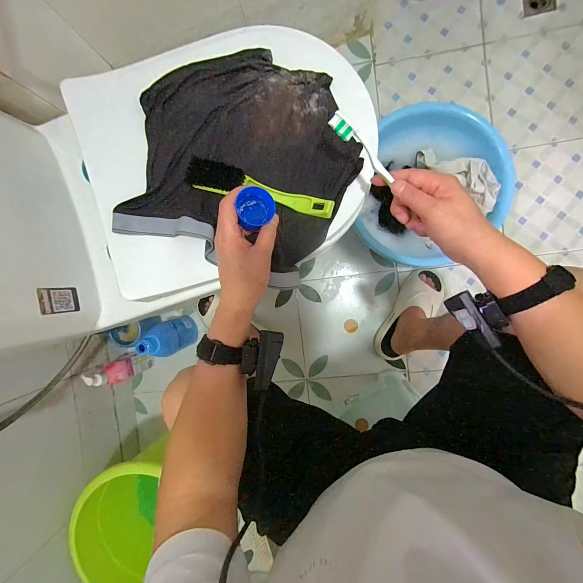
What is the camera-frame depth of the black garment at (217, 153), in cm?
39.1
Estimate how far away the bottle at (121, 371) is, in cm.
77.6
